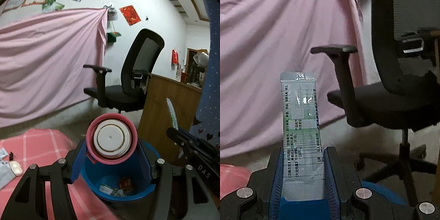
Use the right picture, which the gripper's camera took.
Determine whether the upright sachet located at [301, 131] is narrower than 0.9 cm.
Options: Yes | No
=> No
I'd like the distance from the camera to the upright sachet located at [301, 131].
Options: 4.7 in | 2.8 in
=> 4.7 in
